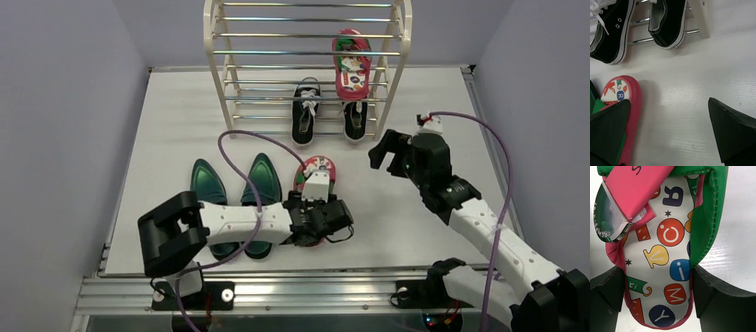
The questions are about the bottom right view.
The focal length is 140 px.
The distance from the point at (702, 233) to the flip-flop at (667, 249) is 3.2 cm.
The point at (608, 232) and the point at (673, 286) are 7.2 cm apart.
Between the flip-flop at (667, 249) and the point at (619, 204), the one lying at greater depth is the flip-flop at (667, 249).
